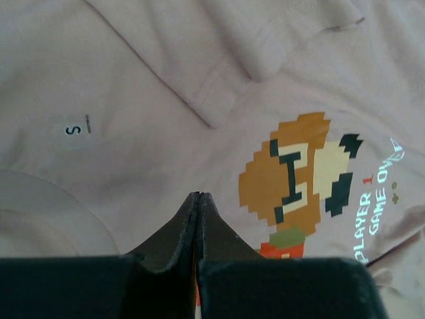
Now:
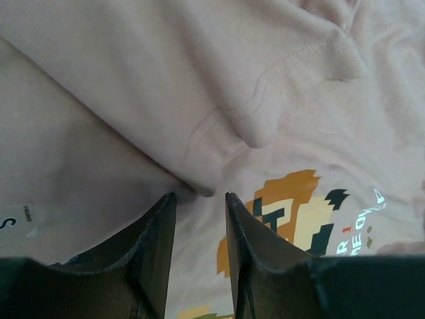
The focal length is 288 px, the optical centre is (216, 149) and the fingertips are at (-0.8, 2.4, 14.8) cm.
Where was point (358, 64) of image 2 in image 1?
[350, 10]
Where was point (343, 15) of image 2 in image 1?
out of view
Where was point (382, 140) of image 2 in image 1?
[393, 90]
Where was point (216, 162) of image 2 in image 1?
[230, 100]
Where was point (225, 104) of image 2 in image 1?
[234, 48]
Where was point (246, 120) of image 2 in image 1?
[251, 61]
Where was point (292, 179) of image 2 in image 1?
[304, 122]
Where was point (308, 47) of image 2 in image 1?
out of view
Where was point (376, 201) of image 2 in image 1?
[393, 149]
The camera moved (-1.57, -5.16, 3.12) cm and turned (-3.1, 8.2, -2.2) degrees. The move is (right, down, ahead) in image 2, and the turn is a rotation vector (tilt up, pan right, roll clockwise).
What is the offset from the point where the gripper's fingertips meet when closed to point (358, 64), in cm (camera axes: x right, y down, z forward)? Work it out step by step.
Same point in image 1: (350, 10)
Lens distortion: small
With the camera's turn undone = (350, 10) rotated by (3.1, -8.2, 2.2) degrees = (311, 3)
Parallax in y = 3 - 64 = -61 px
Pixels from centre = 3 - 149 = -146 px
Depth = (focal length × move down - pixels from centre × move ahead) / parallax = (288 × (-5.16) - (-146) × 3.12) / (-61) = (-1486.08 - (-455.52)) / (-61) = -1030.56 / (-61) = 16.9 cm
Right of the camera = (x - centre x) × depth / focal length = (358 - 216) × 16.9 / 288 = 8.3 cm
Down from the camera = (y - centre y) × depth / focal length = (64 - 149) × 16.9 / 288 = -5.0 cm
Offset = (right, down, depth) - fingertips = (8.3, -5.0, 16.9) - (-0.8, 2.4, 14.8) = (9.1, -7.4, 2.1) cm
Would the fingertips close on that exact spot? no
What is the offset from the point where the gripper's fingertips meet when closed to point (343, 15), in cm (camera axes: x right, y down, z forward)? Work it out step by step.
Same point in image 1: out of view, so can't triangulate
Depth by eye ≈ 15.9 cm
Right of the camera = (x - centre x) × depth / focal length = (343 - 216) × 15.9 / 288 = 7.0 cm
Down from the camera = (y - centre y) × depth / focal length = (15 - 149) × 15.9 / 288 = -7.4 cm
Offset = (right, down, depth) - fingertips = (7.0, -7.4, 15.9) - (-0.8, 2.4, 14.8) = (7.8, -9.8, 1.1) cm
Would the fingertips close on that exact spot? no
